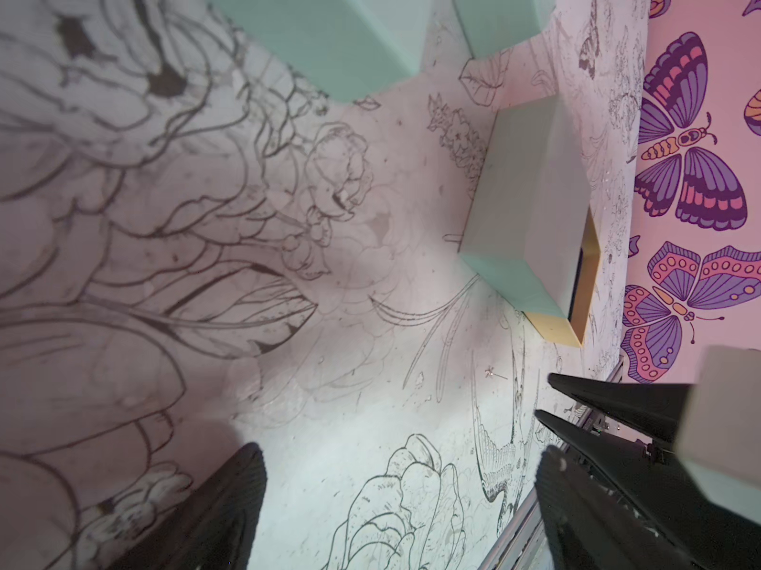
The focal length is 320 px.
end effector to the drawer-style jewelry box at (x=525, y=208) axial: 9.9 centimetres
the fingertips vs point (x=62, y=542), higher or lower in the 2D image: higher
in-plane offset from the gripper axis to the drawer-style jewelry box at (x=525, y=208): right 6.3 centimetres, then up 4.5 centimetres
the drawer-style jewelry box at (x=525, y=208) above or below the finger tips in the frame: above
